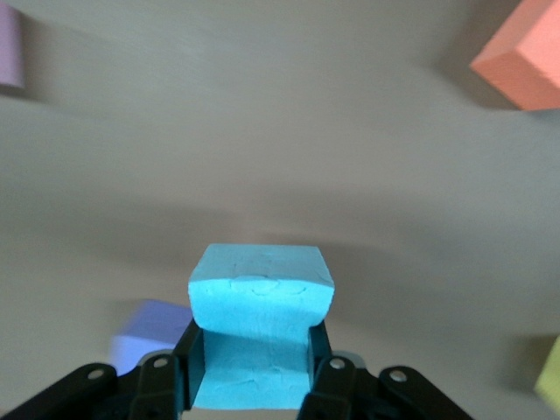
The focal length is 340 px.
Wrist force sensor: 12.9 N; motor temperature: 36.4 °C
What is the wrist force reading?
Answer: 12.9 N
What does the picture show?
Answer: A black gripper holds a light blue block above a plain grey surface, with purple, coral, blue-violet and yellow-green blocks around it.
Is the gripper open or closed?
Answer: It is closed on a light blue block.
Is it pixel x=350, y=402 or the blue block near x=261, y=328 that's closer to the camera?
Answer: Pixel x=350, y=402 is closest.
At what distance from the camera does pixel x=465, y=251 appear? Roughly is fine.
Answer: Its depth is about 30 centimetres.
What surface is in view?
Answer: A plain grey surface
